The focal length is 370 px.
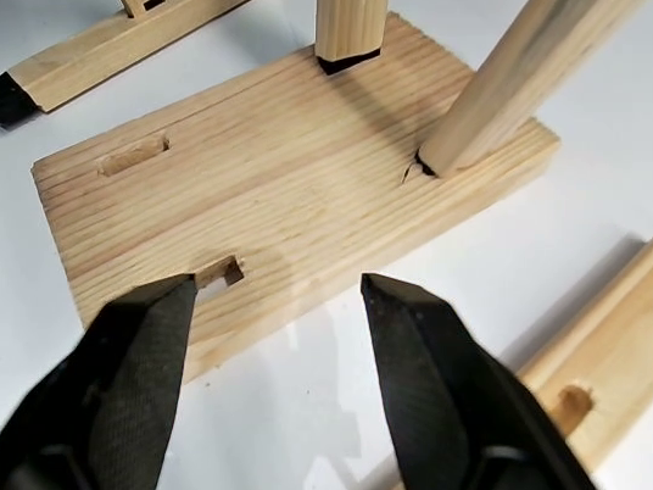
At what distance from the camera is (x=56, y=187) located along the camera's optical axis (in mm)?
171

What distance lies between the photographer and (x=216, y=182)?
17.0 cm

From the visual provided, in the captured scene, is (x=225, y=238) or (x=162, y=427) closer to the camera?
(x=162, y=427)

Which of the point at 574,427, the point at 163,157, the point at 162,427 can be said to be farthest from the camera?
the point at 163,157

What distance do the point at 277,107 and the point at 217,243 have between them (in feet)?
0.274

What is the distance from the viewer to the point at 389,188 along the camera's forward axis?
16.8 cm

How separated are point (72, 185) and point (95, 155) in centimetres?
2.0

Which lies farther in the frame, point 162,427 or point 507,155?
point 507,155

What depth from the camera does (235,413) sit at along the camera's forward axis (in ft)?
0.480

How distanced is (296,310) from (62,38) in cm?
28.4

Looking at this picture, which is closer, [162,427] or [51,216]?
[162,427]

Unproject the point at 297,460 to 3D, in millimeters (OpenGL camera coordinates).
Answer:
(-11, -83, -139)

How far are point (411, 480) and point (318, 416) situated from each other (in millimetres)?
81

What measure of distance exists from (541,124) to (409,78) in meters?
0.068

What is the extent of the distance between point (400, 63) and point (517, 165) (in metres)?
0.083

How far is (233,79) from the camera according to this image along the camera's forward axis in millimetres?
206

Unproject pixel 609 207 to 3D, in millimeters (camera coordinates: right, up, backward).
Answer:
(140, 18, -198)

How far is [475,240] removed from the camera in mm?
189

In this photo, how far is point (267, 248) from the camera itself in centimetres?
15.3

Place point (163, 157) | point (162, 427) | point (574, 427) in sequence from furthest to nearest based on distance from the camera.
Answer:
point (163, 157), point (574, 427), point (162, 427)

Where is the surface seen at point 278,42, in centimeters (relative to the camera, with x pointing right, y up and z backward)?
(-3.4, 14.2, -26.5)

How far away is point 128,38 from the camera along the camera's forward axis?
24.4cm

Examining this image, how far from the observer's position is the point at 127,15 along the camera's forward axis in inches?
9.96
